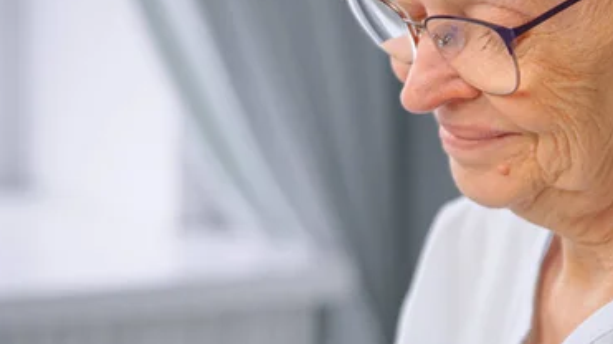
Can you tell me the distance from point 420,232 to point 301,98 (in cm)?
42

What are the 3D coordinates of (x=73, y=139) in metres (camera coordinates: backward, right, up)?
(-3.01, -0.54, 0.07)

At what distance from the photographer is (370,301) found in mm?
2697

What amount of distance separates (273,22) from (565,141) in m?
1.50

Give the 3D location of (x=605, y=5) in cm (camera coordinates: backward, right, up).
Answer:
(-106, 24, 13)

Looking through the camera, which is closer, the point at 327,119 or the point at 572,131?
the point at 572,131

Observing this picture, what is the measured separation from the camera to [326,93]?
2.61 metres

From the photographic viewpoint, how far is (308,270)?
264 centimetres

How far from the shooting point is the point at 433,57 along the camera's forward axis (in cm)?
110

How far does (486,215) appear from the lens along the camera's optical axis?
1.42 meters

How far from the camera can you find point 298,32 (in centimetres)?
258

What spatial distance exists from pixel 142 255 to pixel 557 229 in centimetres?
160

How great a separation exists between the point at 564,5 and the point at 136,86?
1969mm

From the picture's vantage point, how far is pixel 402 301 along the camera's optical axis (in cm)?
275

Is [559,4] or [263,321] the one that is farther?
[263,321]

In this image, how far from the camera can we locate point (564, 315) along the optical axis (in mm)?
1244

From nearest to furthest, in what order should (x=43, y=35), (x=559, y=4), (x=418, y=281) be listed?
(x=559, y=4) < (x=418, y=281) < (x=43, y=35)

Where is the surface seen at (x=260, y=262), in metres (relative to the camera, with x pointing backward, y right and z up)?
(-2.68, -0.10, -0.19)

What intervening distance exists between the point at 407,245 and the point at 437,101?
1671 mm

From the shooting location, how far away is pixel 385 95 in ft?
8.79

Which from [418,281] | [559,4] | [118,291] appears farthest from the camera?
[118,291]

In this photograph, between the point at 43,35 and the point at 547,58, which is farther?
the point at 43,35

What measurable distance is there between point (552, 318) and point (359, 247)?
142cm
